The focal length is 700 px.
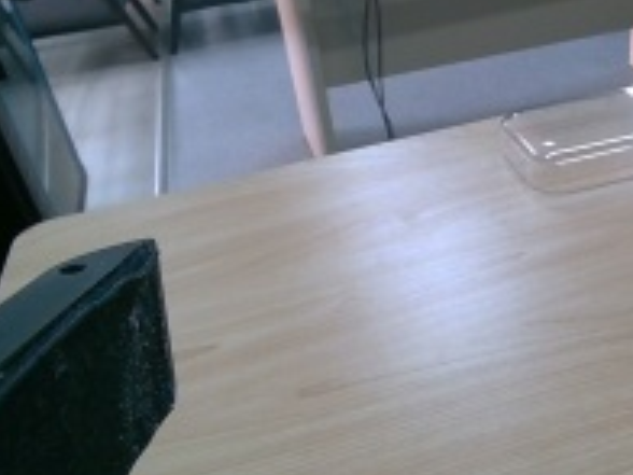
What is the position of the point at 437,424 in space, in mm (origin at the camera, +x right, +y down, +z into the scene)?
(53, 82, 300)

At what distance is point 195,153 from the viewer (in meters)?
2.20

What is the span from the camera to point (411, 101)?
1.83 m

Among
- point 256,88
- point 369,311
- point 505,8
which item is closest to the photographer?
point 369,311

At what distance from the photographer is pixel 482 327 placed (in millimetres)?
347

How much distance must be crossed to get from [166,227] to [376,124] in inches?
50.44

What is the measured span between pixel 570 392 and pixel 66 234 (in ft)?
1.22

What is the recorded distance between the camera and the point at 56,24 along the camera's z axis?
111.06 inches

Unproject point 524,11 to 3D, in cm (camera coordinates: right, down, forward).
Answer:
(46.8, -51.0, 153.1)

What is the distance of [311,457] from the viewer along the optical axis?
0.30 metres

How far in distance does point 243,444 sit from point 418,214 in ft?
0.64

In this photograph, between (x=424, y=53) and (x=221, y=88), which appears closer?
(x=424, y=53)

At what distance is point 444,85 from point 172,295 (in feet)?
5.17

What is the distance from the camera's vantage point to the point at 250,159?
6.836 feet

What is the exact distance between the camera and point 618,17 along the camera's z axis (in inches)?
61.00

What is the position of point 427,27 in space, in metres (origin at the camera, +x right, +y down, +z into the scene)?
(0.249, -0.465, 1.543)

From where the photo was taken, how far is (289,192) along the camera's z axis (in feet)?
1.68

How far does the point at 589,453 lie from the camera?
0.877 ft

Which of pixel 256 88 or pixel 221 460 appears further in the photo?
pixel 256 88

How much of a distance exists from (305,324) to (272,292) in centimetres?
4.0

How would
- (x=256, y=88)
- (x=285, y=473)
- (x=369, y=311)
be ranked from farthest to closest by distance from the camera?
(x=256, y=88)
(x=369, y=311)
(x=285, y=473)

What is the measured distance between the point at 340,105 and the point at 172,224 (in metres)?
1.24
